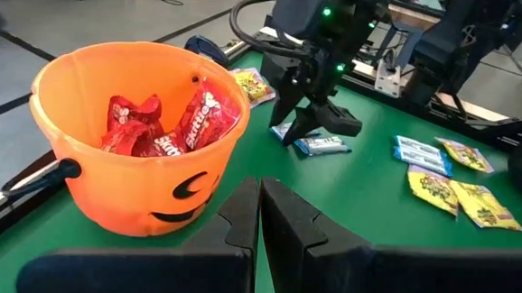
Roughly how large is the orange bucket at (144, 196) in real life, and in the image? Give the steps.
Physical size: about 19.4 cm
Edge pixels: (109, 43), (194, 218)
Size in the image = sqrt((194 - 109)^2 + (218 - 43)^2) = 195 px
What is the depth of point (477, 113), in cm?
64.4
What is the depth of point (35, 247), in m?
0.26
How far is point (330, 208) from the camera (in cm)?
36.4
